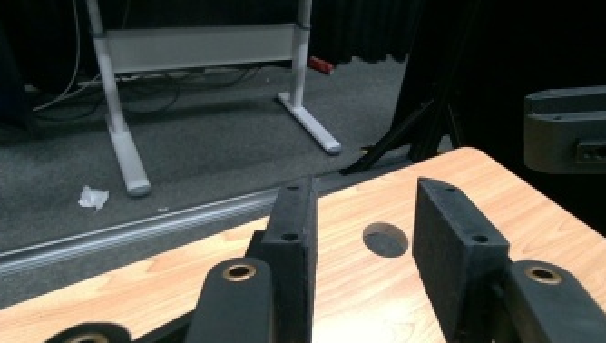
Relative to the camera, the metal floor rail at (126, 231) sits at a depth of 118 cm.
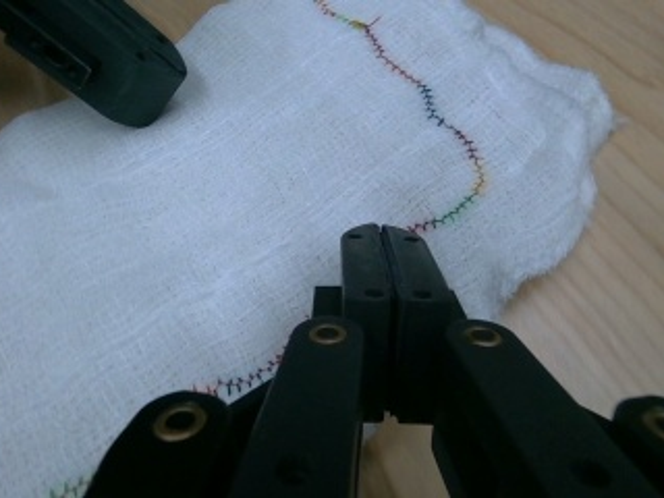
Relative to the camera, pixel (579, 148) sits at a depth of 13 cm.
